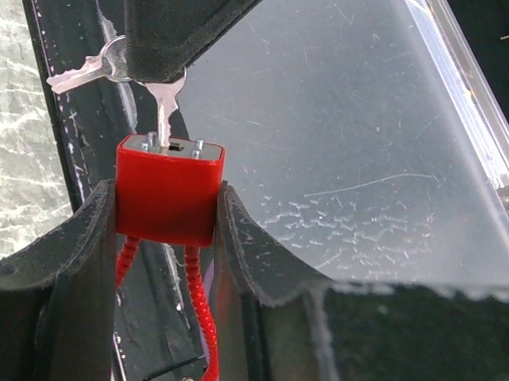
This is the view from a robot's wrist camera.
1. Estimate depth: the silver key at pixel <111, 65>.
approx. 14.7 cm
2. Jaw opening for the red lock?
approx. 3.1 cm
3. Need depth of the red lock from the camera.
approx. 13.1 cm
